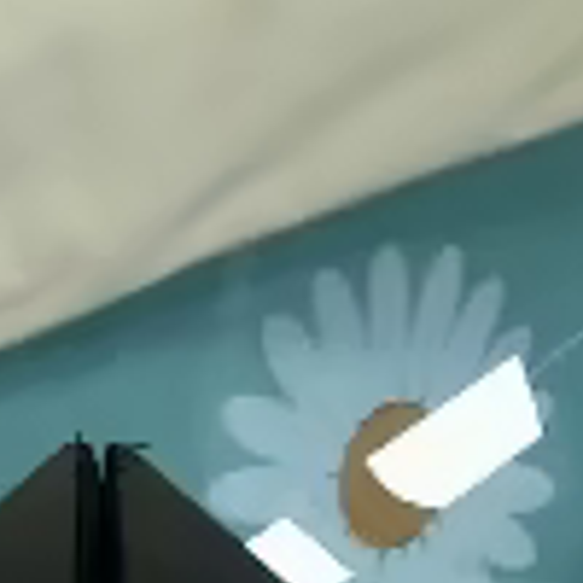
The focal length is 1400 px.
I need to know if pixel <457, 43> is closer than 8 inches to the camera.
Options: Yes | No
No
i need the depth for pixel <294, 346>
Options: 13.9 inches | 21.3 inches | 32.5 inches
13.9 inches
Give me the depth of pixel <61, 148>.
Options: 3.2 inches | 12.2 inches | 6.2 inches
12.2 inches
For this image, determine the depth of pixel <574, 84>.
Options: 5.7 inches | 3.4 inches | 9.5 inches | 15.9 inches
15.9 inches
